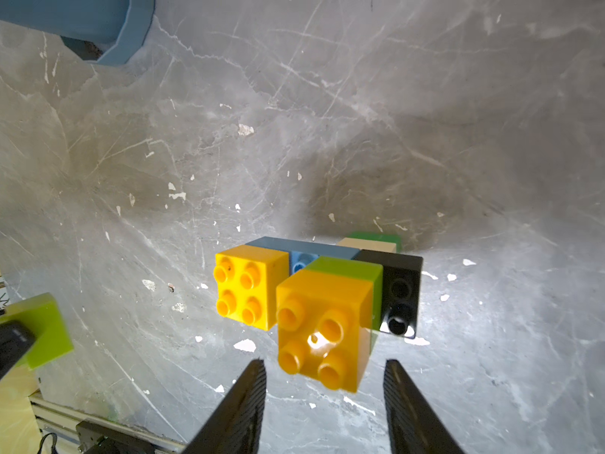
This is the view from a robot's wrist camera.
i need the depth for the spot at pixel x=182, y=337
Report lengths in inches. 11.6 in
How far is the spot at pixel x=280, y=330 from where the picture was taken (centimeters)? 9.4 cm
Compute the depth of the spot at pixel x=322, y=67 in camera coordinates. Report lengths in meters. 0.172 m
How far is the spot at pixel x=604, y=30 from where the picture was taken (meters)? 0.107 m
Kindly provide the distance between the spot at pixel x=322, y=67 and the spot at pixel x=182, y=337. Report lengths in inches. 11.3 in
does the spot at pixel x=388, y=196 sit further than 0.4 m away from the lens nope
